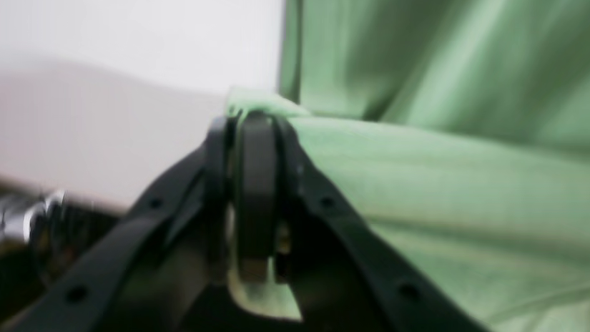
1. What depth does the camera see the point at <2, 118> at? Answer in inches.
About 8.1 inches.
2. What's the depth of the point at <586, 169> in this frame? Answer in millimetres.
About 157 millimetres.
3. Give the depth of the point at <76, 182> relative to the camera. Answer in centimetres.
About 20.4 centimetres.
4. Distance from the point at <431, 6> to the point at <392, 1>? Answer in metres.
About 0.016 metres.
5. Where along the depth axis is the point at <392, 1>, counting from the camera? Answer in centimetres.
About 16.8 centimetres.
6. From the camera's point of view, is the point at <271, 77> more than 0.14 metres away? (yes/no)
Yes.
